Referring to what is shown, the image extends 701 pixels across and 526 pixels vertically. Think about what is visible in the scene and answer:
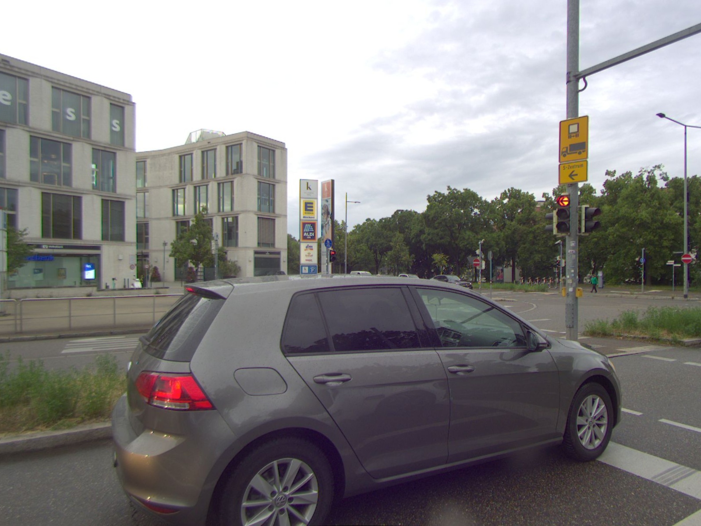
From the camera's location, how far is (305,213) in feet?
129

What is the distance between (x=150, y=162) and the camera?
56863 mm

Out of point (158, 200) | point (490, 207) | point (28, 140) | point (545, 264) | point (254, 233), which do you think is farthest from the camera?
point (545, 264)

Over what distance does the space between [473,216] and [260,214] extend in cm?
2958

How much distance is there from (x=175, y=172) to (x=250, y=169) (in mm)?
12037

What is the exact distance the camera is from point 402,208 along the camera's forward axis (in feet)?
243

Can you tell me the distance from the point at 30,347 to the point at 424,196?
59.7m

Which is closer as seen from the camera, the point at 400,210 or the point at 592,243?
the point at 592,243

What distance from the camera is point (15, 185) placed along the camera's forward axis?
32134mm

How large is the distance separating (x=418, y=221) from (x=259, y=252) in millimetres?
27110

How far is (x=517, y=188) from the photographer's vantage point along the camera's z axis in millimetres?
72205

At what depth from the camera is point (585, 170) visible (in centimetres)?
906

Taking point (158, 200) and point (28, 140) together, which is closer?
point (28, 140)

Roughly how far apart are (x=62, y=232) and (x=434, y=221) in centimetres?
5164

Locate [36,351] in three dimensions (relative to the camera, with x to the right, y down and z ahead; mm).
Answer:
(-6463, 1763, 9060)

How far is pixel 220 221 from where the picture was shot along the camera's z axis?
5084cm

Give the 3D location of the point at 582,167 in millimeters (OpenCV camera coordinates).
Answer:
(4991, -1973, 9181)

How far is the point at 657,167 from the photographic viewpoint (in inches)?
1884

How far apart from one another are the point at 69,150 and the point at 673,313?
4015cm

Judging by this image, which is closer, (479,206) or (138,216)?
(138,216)

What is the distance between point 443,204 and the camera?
6075 cm

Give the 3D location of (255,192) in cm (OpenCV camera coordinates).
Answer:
(-1085, -774, 4983)

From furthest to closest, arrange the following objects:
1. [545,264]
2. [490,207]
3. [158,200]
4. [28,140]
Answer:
1. [545,264]
2. [490,207]
3. [158,200]
4. [28,140]
